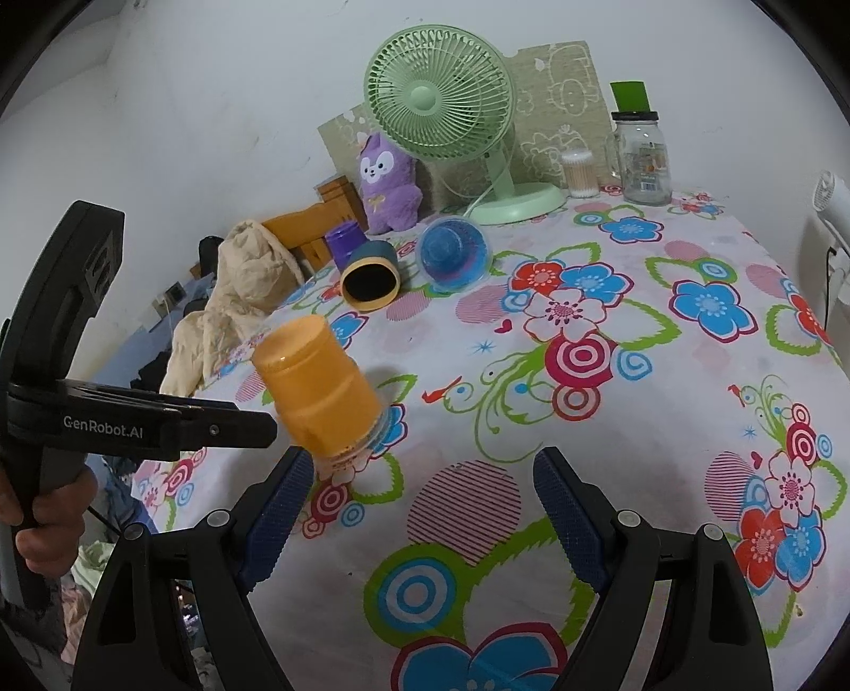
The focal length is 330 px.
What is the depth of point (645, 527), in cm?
6.3
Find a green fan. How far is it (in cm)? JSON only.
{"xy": [438, 87], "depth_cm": 29.6}
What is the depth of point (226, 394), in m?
0.354
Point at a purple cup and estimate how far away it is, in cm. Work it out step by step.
Pixel: (346, 236)
Edge pixels: (331, 254), (364, 233)
Apparent size = √((364 − 331)² + (254 − 233)²) = 39 px
Physical size ≈ 5.5 cm
Distance = focal length × physical size / apparent size = 330 × 5.5 / 39 = 46.5 cm
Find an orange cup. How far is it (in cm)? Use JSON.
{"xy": [329, 409], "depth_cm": 18.1}
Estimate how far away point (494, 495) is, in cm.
15.4
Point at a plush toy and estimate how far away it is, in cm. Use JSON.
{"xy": [391, 195], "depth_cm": 56.0}
